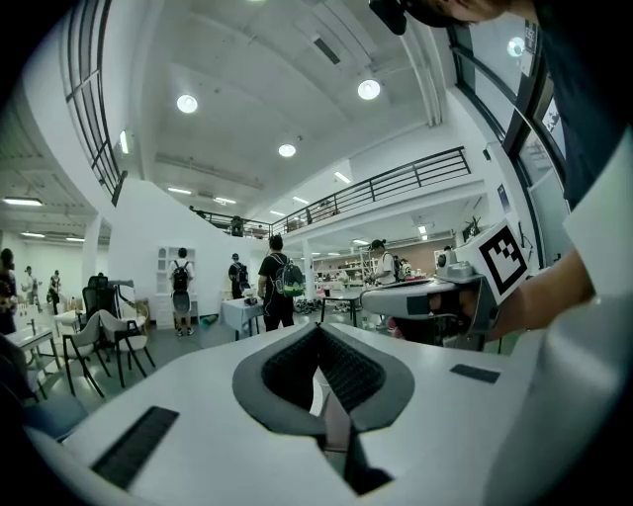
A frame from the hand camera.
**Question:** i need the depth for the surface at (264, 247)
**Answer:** Around 679 cm

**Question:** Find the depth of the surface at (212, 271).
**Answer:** Around 384 cm

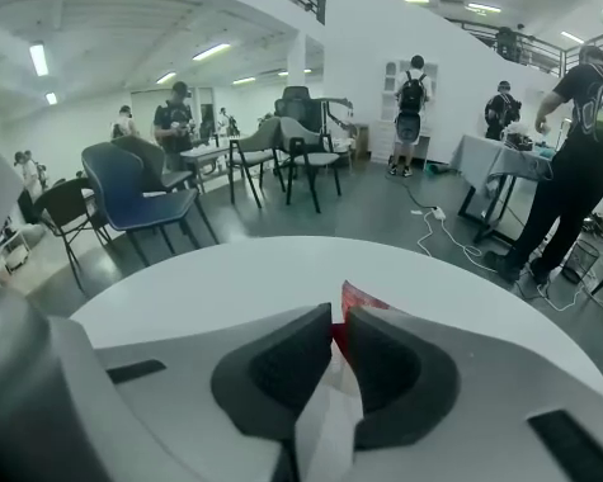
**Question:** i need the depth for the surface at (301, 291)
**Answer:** Around 19 cm

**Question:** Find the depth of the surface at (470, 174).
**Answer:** Around 102 cm

